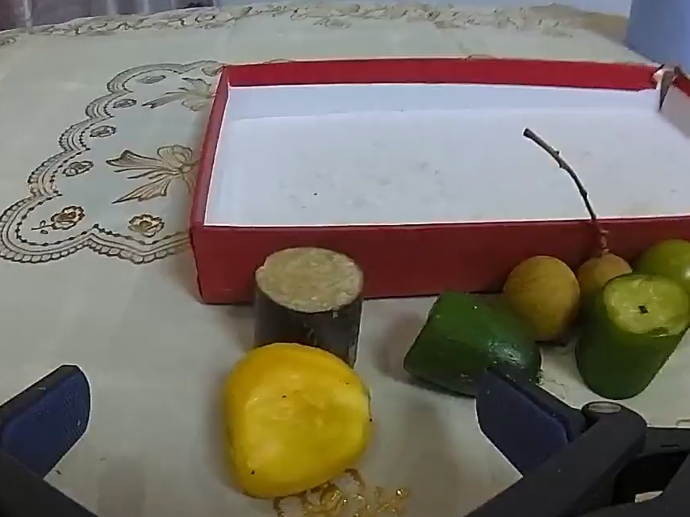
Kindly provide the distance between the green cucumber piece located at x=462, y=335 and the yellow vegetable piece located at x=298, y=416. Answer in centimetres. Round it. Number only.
6
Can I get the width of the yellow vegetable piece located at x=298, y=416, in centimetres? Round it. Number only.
4
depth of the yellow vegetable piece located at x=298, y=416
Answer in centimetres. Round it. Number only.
15
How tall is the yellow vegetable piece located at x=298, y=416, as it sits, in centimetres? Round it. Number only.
3
